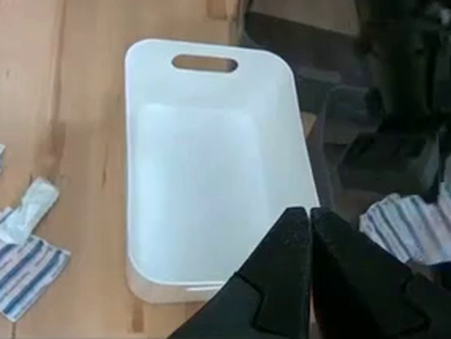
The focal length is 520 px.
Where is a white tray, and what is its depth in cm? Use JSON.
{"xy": [219, 173], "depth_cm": 46.2}
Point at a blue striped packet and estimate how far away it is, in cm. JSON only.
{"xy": [8, 271], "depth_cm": 36.4}
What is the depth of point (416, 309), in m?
0.064
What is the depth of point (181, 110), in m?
0.477
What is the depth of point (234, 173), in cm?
46.8
